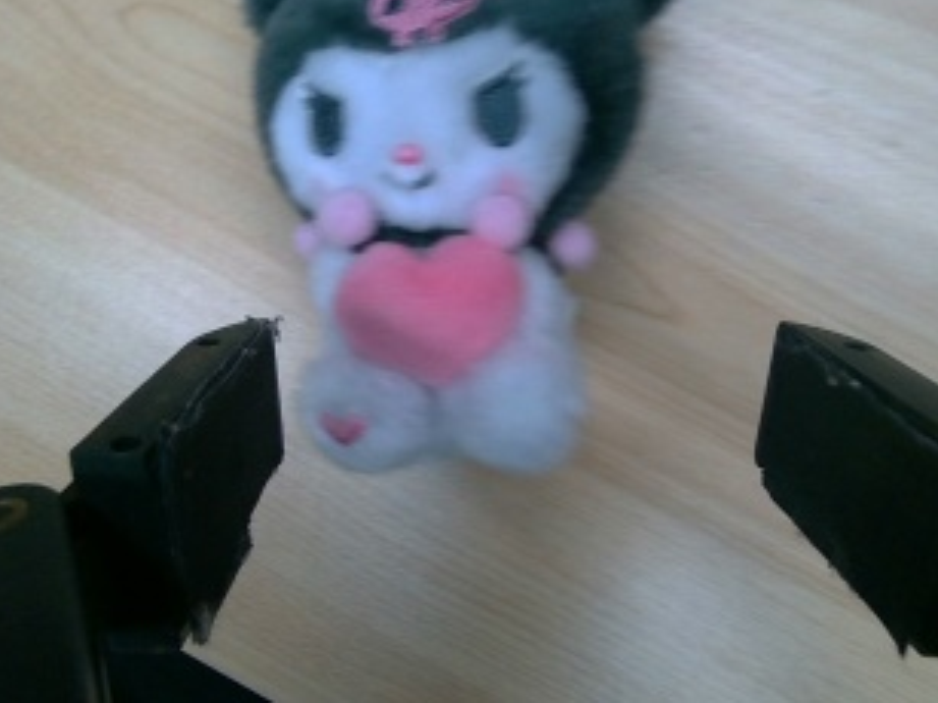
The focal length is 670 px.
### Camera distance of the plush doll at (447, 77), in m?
~0.107 meters

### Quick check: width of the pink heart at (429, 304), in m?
~0.028 meters

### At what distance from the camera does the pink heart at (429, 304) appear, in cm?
~10.6 centimeters

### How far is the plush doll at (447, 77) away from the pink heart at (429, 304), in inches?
~1.4 inches

